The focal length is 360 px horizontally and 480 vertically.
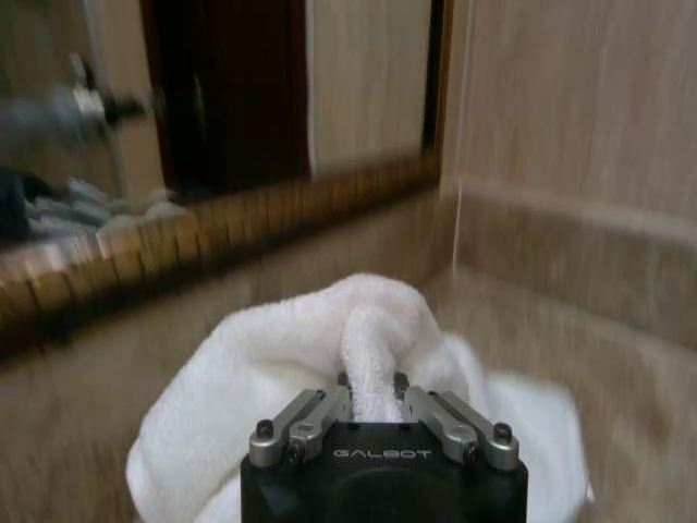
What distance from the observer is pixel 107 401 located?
0.24 meters

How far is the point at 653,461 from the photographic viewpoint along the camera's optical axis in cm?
33.3

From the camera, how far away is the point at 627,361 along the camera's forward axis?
0.45 m

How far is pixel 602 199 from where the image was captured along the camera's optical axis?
18.74 inches

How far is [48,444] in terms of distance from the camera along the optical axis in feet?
0.73

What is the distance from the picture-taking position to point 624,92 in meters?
0.45

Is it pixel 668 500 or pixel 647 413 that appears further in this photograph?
pixel 647 413

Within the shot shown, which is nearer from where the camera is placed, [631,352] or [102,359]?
[102,359]

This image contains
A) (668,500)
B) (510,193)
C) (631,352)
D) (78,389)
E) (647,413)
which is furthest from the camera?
(510,193)

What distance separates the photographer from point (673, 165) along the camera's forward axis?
0.43 metres

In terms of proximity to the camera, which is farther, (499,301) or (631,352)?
(499,301)

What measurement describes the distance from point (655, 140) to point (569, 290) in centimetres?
17.2

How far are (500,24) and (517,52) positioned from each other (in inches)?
1.67

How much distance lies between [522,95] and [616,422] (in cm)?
34.7

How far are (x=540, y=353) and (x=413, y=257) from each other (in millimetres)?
192

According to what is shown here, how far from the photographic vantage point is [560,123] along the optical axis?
0.49m

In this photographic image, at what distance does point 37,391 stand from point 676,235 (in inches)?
25.17

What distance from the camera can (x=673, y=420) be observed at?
37.5 centimetres

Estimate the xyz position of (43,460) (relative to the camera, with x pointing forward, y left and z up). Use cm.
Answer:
(21.9, 19.0, -9.2)

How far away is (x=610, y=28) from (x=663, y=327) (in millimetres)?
292

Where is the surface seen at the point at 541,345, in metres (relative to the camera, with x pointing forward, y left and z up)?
(0.474, -0.258, -0.083)

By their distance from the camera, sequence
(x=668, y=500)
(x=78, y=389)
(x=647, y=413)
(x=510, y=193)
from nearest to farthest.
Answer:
(x=78, y=389) < (x=668, y=500) < (x=647, y=413) < (x=510, y=193)

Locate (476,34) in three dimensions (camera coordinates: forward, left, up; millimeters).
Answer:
(542, -194, 264)
